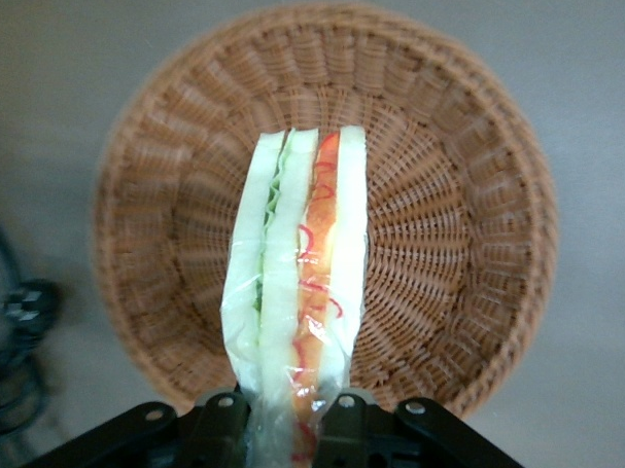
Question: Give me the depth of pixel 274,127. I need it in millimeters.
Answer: about 280mm

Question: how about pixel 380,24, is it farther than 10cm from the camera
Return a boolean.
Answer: true

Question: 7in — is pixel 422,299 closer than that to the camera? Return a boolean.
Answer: false

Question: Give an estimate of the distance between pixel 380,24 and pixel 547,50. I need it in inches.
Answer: about 5.2in

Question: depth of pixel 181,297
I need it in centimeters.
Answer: about 30.3cm

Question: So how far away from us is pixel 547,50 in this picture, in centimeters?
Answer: about 27.1cm

